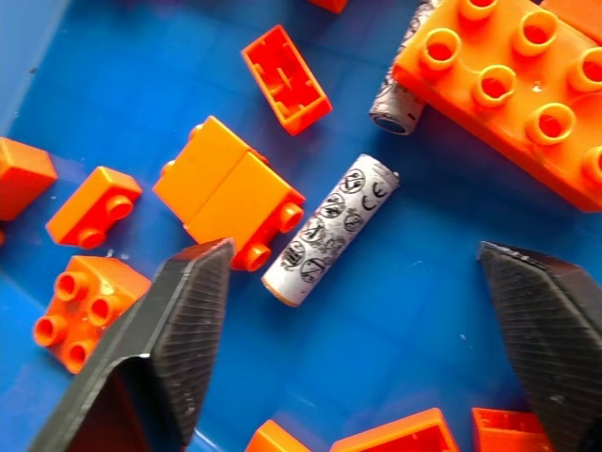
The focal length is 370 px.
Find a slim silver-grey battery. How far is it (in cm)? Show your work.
Pixel: (369, 183)
Endpoints: (275, 296), (383, 165)
Apparent size = √((383 − 275)² + (296 − 165)²) = 170 px
True size ≈ 4.6 cm
Distance from the camera = focal length × true size ÷ apparent size = 370 × 4.6 ÷ 170 = 10.0 cm
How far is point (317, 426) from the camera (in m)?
0.106
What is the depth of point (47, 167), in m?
0.155
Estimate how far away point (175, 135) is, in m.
0.139
